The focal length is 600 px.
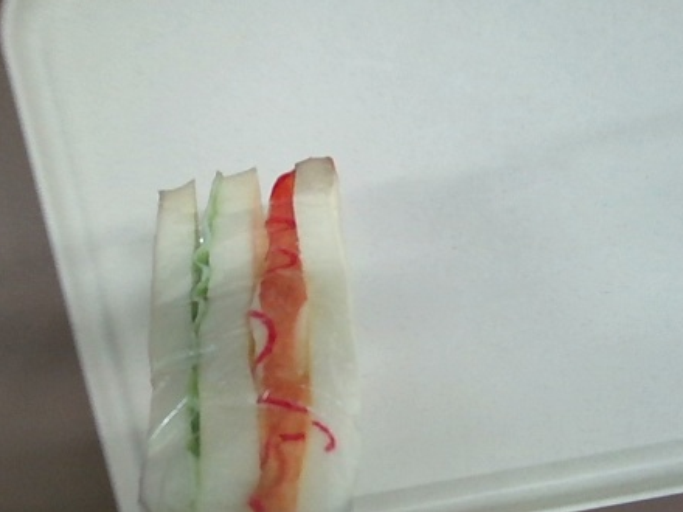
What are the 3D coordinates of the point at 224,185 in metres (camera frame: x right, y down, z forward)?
(-0.034, -0.020, 0.172)

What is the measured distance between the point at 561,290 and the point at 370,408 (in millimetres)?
97

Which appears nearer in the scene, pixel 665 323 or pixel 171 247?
pixel 171 247

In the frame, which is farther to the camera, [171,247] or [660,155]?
[660,155]

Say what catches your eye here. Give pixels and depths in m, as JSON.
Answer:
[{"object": "sandwich", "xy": [249, 405], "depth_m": 0.122}]

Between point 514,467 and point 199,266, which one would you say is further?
point 514,467

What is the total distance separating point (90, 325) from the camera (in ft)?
0.83

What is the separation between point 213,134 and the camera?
250 millimetres

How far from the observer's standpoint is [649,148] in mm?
263

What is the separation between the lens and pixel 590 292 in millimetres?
266

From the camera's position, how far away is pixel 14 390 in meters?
0.26

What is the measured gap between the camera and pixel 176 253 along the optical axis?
0.16 m

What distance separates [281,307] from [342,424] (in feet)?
0.10

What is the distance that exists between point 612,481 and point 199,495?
8.93 inches

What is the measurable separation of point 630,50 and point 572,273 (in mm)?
93

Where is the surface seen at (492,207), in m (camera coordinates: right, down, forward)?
(0.063, -0.020, 0.260)

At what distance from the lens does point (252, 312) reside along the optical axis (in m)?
0.14

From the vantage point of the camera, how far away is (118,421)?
0.838ft
